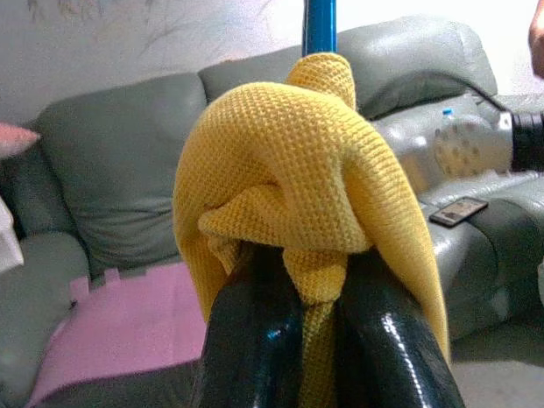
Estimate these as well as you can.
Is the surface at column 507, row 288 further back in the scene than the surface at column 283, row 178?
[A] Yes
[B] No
A

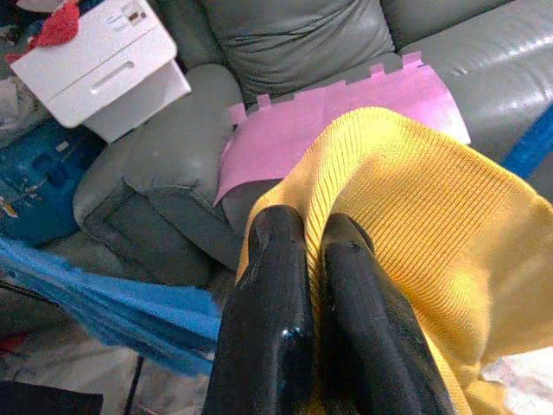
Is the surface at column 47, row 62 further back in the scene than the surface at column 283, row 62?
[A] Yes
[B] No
B

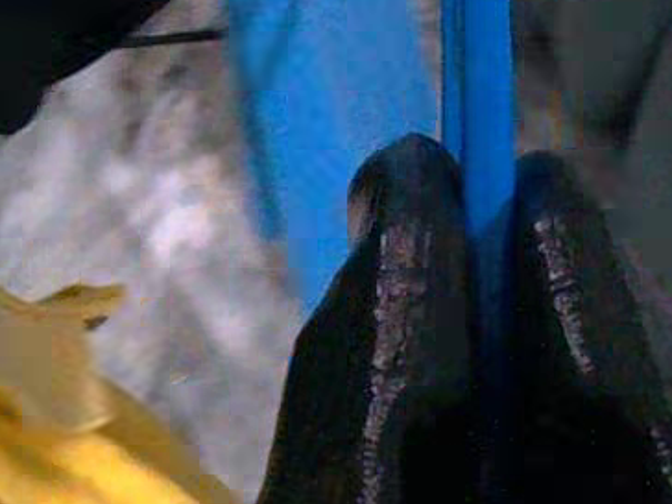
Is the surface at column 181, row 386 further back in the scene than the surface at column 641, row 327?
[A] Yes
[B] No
A

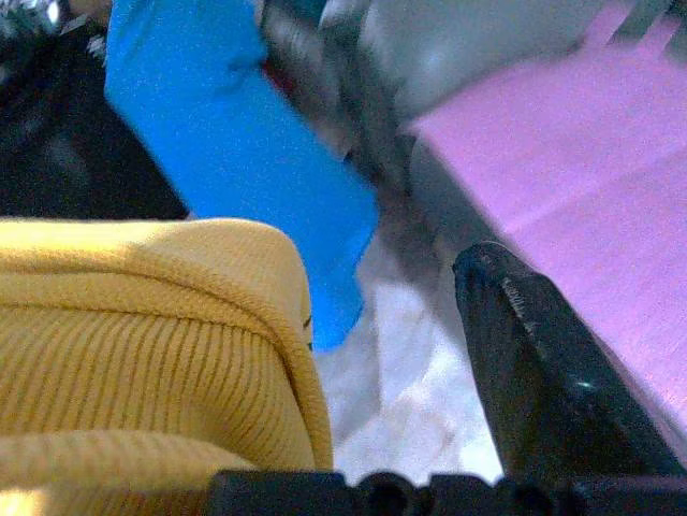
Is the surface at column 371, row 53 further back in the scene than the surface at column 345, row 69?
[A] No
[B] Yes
A

